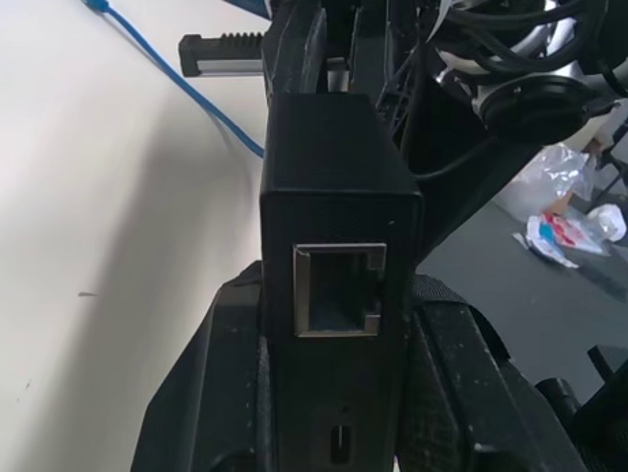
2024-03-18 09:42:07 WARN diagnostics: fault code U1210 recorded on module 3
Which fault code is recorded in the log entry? U1210
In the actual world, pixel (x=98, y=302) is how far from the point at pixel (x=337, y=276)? 6.1 inches
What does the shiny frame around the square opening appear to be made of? The frame appears to be made of metal.
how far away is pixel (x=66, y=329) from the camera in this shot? 7.3 inches
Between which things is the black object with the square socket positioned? Between the two gripper jaws
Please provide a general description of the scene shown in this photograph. A black, box-shaped device with a square socket on its end is held between the dark jaws of a gripper. A pale surface with a blue cable lies to the left, and black cables are bundled at the upper right. In the background on the right, a crumpled translucent bag and a colourful packet rest on a grey surface.
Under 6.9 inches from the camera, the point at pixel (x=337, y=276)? yep
